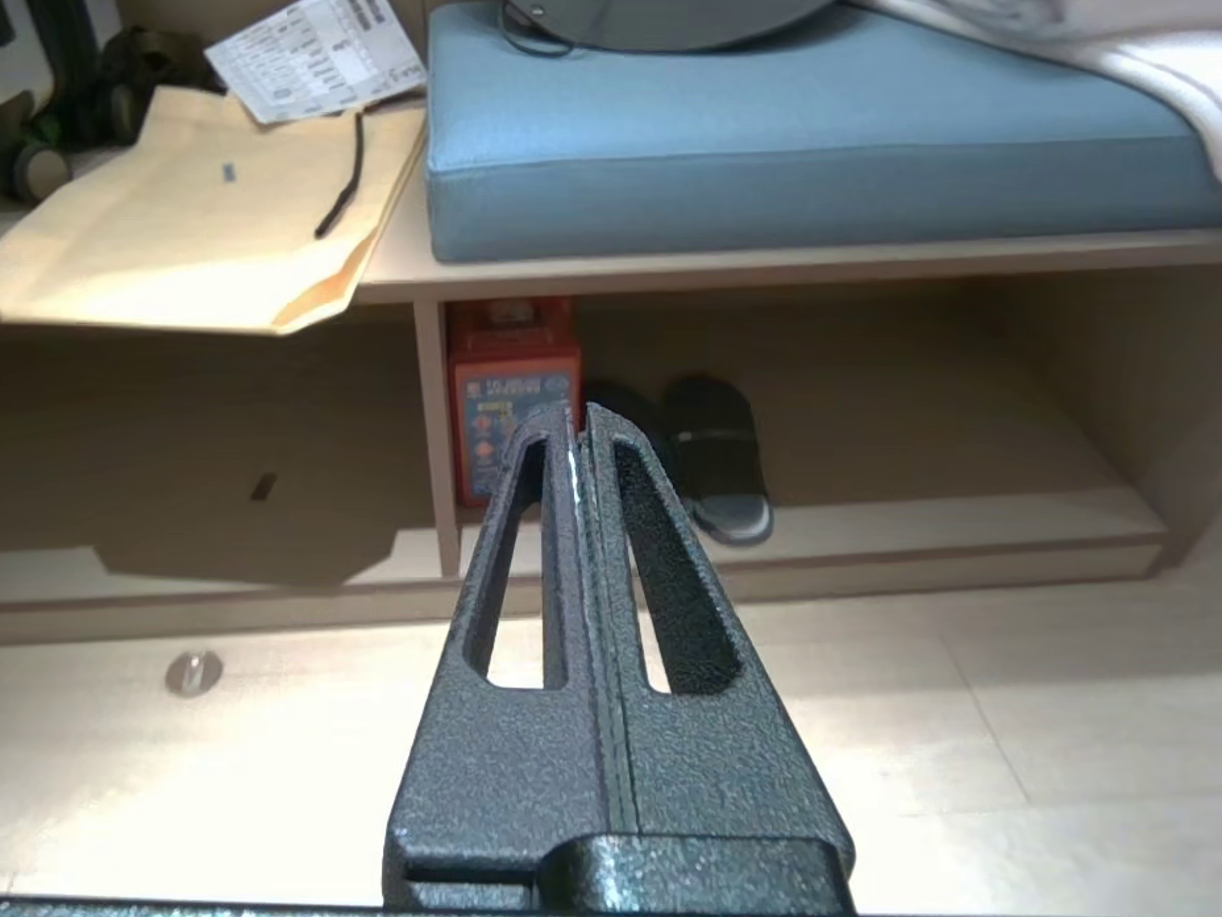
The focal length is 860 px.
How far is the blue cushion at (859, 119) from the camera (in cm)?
67.9
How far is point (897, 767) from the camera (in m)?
0.820
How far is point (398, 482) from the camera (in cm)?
101.5
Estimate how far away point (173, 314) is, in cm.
62.0
